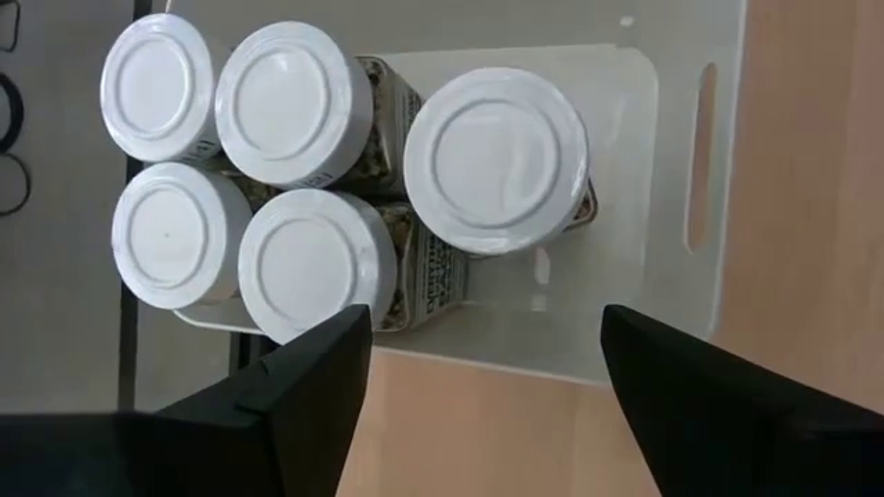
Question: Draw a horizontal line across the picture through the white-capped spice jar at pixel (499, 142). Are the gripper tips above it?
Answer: No.

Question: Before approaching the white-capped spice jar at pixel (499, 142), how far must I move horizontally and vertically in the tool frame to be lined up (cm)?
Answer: Right 0.2cm / up 4.4cm.

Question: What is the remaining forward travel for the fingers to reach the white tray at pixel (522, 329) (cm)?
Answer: Approximately 9.1cm.

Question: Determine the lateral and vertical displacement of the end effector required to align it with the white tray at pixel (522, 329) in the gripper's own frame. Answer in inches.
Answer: Right 1.0in / down 2.0in.

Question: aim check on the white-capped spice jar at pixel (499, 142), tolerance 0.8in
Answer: No.

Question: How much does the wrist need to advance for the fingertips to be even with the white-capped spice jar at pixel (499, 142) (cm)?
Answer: Approximately 0.8cm.

